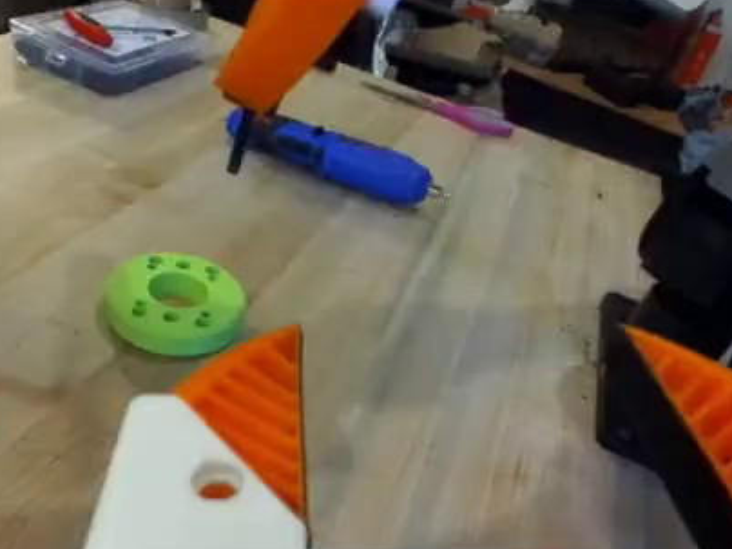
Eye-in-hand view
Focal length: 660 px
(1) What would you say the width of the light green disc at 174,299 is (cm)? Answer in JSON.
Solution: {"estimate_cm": 8.7}
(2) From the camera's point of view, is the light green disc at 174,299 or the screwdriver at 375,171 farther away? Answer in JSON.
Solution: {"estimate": "screwdriver"}
